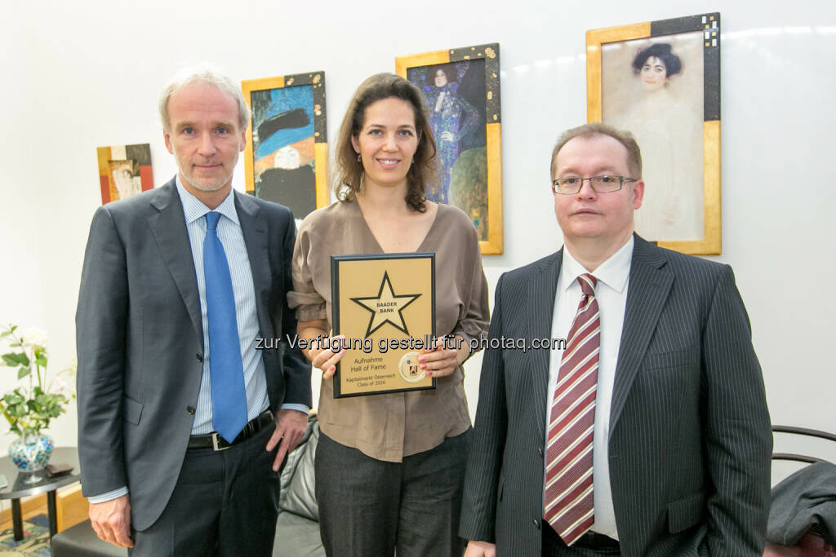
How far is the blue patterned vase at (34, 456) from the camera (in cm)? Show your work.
Edge pixels: (8, 451), (53, 451)
Physical span ~ 24.8 cm
Span in the image = 53 - 8 = 45 px
Focal length ~ 580 px
Distance from the camera = focal length * physical span / span in the image = 580 * 24.8 / 45 = 319.6 cm
